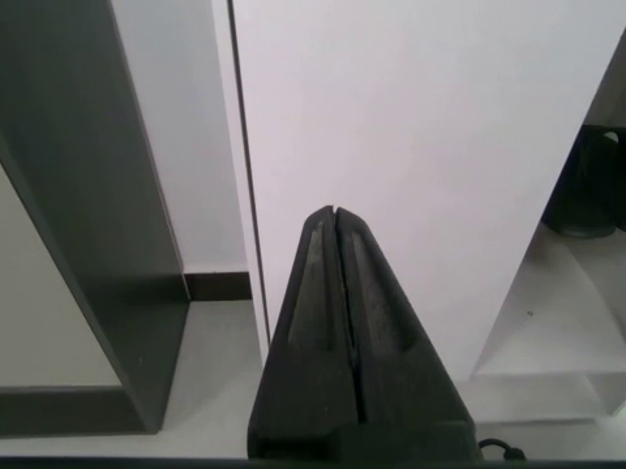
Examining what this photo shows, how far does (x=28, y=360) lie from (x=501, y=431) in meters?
0.60

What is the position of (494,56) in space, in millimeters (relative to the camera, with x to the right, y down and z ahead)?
(114, -112, 272)

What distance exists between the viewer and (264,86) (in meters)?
0.28

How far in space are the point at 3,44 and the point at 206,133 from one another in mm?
276

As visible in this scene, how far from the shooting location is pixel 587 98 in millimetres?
292

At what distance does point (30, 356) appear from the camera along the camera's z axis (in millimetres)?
448

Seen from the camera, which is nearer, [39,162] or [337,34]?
[337,34]

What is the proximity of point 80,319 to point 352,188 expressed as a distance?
0.30 m

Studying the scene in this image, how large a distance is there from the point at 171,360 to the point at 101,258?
0.841 feet

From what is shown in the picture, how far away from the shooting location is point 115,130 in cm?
47.1

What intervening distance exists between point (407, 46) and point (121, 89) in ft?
1.19

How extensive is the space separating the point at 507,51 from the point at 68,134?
0.36 meters

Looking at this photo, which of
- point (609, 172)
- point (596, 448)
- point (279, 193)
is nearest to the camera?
point (279, 193)

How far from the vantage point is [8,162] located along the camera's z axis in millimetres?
305

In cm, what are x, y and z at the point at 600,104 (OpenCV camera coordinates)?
(37.6, -17.0, 56.9)

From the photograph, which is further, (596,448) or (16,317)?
(596,448)

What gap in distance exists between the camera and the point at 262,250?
36.9 centimetres

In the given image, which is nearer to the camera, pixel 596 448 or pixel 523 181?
pixel 523 181

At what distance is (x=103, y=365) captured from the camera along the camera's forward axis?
18.29 inches

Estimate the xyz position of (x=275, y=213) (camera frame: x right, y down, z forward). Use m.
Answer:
(-0.030, -0.017, 0.344)

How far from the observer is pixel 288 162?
315 mm

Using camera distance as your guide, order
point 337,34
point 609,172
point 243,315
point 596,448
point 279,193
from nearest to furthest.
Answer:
point 337,34, point 279,193, point 609,172, point 596,448, point 243,315

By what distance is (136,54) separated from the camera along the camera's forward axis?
1.628 ft
